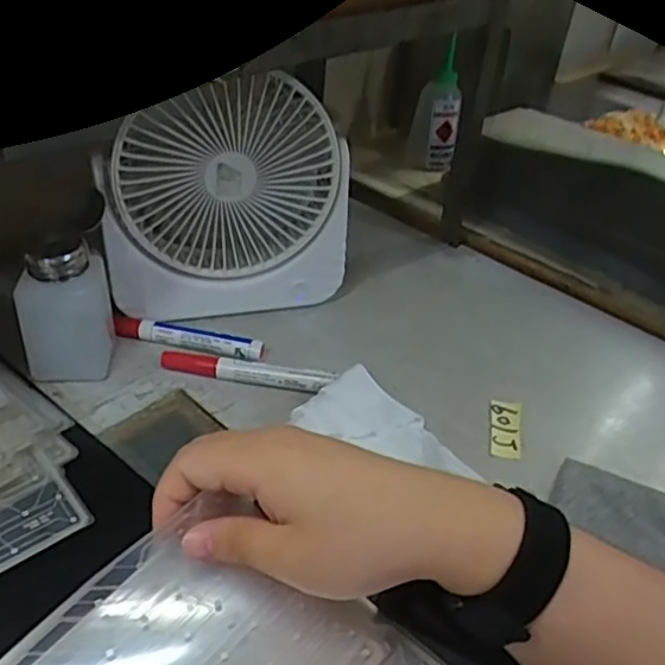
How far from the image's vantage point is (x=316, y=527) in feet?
0.927

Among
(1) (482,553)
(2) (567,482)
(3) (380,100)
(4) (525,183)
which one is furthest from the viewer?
(3) (380,100)

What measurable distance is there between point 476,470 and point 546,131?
521 mm

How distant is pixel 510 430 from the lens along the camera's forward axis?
1.580ft

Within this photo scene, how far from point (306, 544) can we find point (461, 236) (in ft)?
1.581

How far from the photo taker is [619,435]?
0.500 m

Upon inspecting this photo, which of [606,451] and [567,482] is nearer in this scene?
[567,482]

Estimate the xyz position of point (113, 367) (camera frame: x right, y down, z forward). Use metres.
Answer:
(-0.165, 0.026, 0.510)

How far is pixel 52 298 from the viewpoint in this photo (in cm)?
46.1

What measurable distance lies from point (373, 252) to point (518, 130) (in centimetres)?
28.9

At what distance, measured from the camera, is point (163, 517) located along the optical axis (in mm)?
314

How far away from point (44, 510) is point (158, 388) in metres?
0.134

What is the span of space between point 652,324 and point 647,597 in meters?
0.391

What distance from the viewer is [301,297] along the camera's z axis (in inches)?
22.65

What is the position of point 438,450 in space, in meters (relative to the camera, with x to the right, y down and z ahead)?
(0.071, 0.079, 0.452)

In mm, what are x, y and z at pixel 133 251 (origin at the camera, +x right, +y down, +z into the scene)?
(-153, -62, 520)

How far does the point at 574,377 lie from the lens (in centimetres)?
54.3

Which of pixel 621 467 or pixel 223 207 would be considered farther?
pixel 223 207

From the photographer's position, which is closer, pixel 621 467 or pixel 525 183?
pixel 621 467

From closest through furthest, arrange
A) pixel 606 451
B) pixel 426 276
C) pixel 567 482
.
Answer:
pixel 567 482 < pixel 606 451 < pixel 426 276

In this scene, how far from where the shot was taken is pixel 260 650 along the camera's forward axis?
1.005ft

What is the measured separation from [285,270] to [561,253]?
0.313 m

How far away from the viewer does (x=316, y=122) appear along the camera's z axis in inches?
19.62
